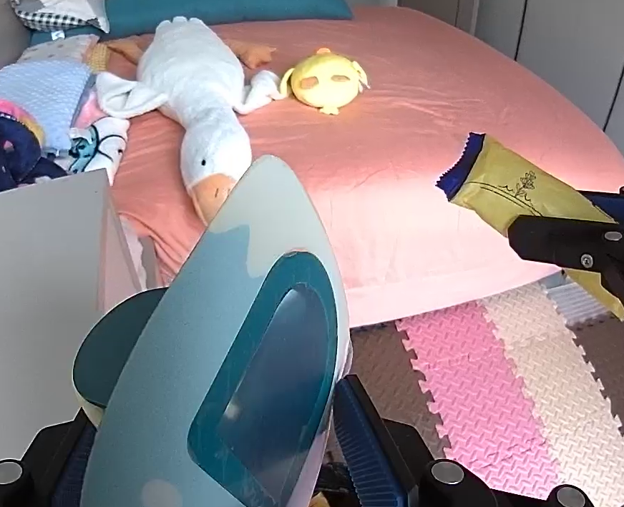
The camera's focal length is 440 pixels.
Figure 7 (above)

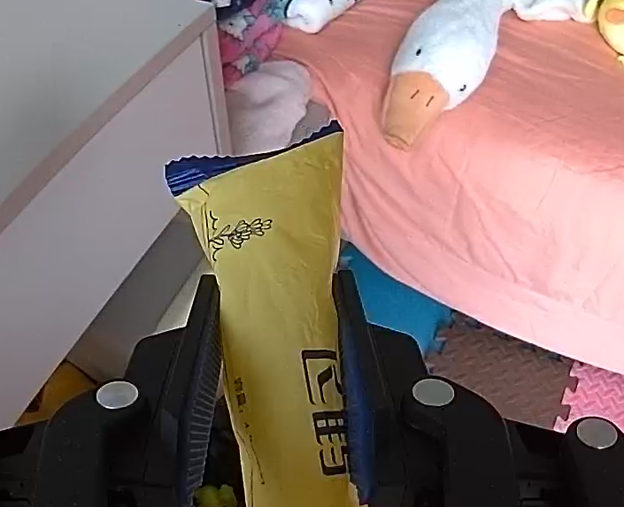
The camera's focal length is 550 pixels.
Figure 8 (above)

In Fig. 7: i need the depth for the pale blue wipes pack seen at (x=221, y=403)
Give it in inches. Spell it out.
Three inches
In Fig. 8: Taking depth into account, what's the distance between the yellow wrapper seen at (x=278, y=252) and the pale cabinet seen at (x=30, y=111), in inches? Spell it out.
Twelve inches
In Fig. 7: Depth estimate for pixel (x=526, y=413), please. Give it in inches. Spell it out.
Forty inches
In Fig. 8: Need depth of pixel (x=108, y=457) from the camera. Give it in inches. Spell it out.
Three inches
